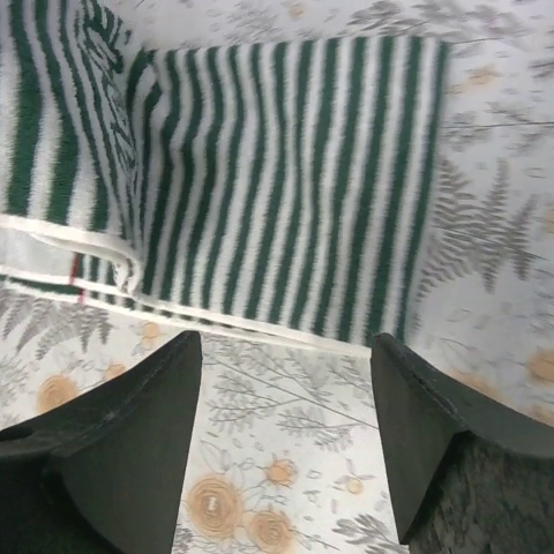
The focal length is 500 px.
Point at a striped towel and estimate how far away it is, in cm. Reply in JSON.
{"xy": [199, 181], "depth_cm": 34.8}
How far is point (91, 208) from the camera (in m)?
0.212
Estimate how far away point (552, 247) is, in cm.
27.8
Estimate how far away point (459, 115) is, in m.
0.299
